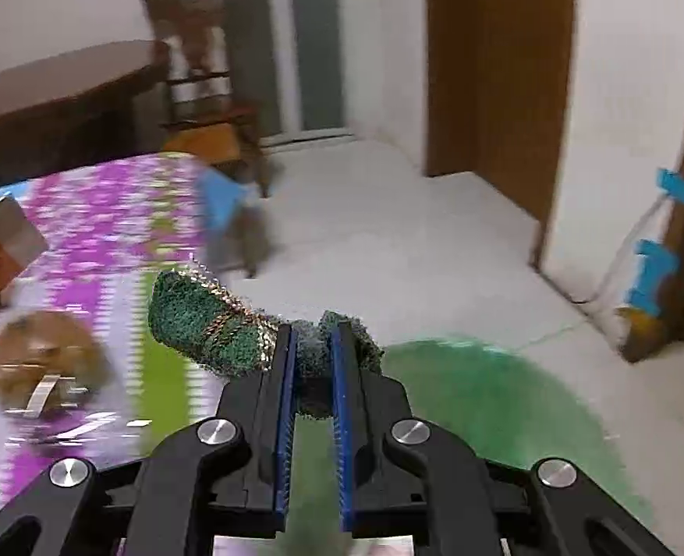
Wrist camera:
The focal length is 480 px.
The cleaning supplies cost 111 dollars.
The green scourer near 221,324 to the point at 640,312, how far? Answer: approximately 1.332 meters
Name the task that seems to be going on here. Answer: Picking up or moving a scourer
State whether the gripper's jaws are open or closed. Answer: Mostly closed, pinching something
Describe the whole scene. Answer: A black two-jawed gripper with blue inner edges holds a fuzzy green and grey item in a room with a pale floor. To the left is a table with a bright purple, green and white patterned cover, and a translucent green round object sits behind the gripper. Further back are a dark table, a wooden chair and a brown doorway.
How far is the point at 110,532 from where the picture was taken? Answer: approximately 0.066 meters
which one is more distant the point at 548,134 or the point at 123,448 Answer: the point at 548,134
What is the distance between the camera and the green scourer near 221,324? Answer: approximately 0.154 meters
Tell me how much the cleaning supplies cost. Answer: 111 dollars
